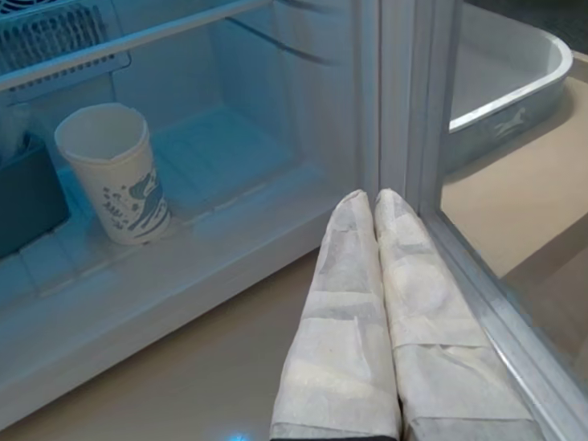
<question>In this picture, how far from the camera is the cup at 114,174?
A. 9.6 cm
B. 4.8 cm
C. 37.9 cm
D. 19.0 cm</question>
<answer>C</answer>
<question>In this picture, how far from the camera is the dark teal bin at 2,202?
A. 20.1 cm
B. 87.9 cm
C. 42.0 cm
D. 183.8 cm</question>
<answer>C</answer>
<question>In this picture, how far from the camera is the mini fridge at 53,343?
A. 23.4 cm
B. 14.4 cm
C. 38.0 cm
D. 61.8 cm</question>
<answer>C</answer>
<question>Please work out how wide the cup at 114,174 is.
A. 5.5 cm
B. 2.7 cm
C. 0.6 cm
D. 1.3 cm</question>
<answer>A</answer>
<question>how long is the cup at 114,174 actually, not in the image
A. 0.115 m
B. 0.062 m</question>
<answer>A</answer>
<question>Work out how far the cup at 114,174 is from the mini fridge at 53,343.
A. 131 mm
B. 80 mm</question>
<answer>A</answer>
